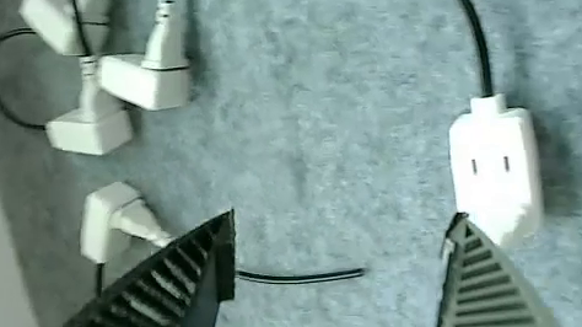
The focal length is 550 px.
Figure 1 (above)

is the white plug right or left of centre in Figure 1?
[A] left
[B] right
B
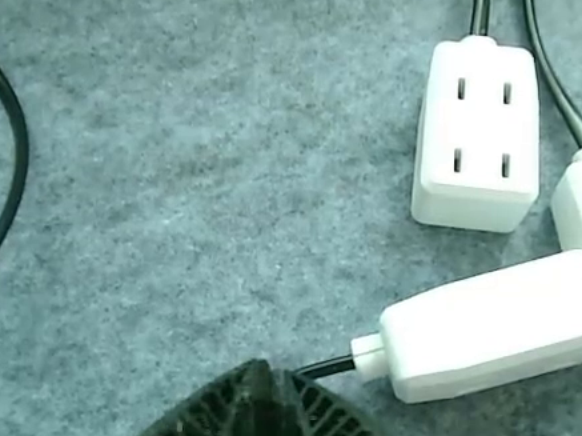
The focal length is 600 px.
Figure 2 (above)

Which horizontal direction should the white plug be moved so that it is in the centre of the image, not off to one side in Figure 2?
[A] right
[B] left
B
